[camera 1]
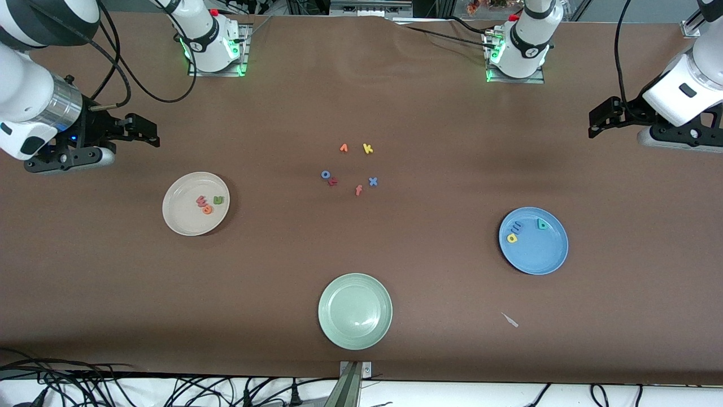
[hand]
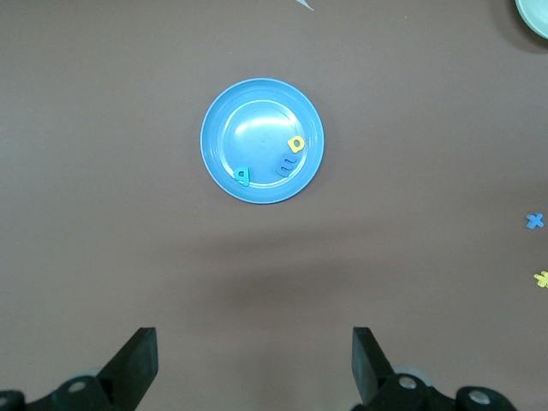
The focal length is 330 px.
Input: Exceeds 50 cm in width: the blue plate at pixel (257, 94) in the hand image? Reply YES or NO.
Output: NO
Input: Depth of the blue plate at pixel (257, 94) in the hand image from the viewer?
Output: 53.1 cm
